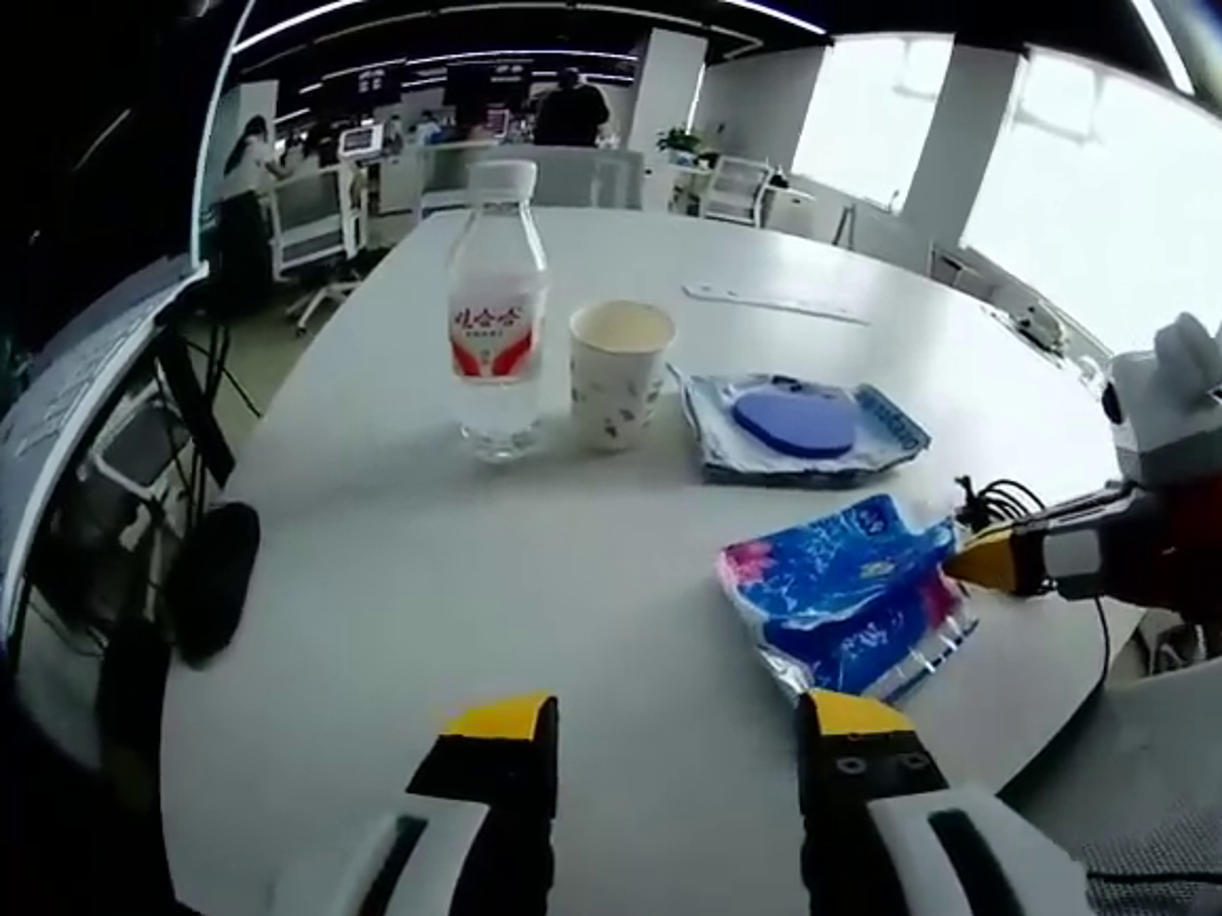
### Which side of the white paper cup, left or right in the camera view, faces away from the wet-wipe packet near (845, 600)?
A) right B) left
B) left

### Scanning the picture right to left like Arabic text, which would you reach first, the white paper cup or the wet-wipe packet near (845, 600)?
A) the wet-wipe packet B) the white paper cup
A) the wet-wipe packet

